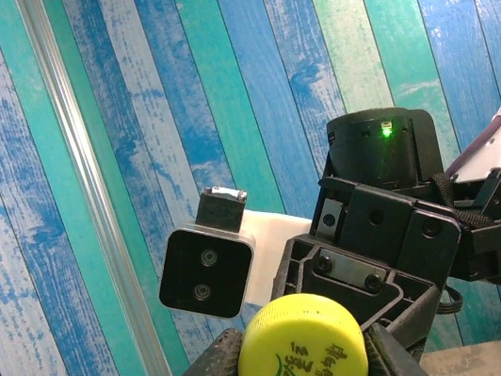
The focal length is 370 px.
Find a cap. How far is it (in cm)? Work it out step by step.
Position in the image: (303, 360)
Opposite edges: (238, 361), (367, 361)
Size in the image = 367 - 238 = 129 px
Physical size ~ 2.8 cm
Depth = focal length * physical size / size in the image = 370 * 2.8 / 129 = 8.0 cm
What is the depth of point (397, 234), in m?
0.154
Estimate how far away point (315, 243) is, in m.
0.159
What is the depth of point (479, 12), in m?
0.588
